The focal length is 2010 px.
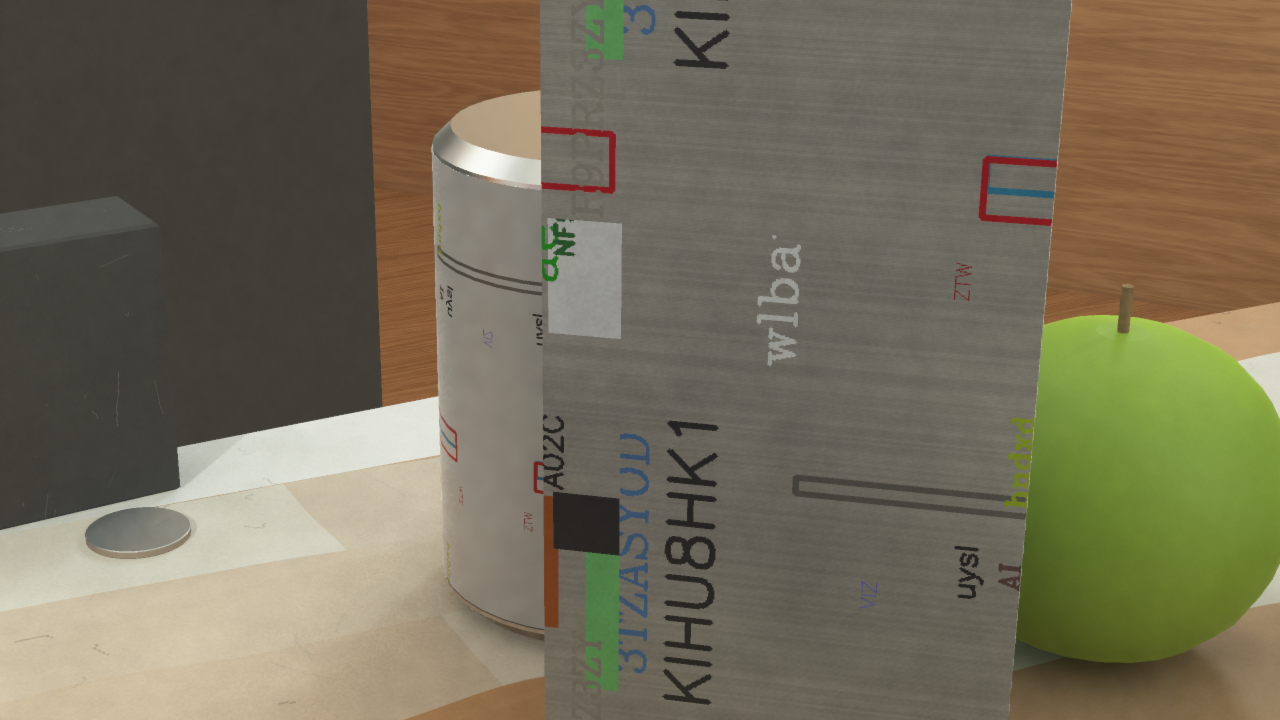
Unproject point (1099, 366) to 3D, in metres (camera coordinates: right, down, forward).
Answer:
(0.094, 0.001, 0.412)

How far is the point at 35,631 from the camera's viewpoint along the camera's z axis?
0.45m

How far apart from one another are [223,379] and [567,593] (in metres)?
0.55

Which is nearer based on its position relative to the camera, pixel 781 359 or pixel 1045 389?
pixel 781 359

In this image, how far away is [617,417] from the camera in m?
0.37

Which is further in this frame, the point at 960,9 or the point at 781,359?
the point at 781,359

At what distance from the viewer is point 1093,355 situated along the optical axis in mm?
416

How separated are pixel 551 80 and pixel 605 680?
0.12 m

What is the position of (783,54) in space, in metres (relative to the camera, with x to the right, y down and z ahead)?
(0.024, -0.051, 0.337)

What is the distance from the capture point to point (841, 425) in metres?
0.36

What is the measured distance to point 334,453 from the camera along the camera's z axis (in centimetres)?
54.1

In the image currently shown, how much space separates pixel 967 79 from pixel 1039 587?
0.410 ft

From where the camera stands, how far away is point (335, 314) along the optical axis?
3.012 feet

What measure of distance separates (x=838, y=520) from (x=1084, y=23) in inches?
106.76

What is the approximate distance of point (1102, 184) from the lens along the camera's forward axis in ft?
9.91

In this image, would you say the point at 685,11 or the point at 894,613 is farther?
the point at 894,613

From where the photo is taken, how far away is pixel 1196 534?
15.78 inches

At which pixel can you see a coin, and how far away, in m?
[138,533], 0.489 m
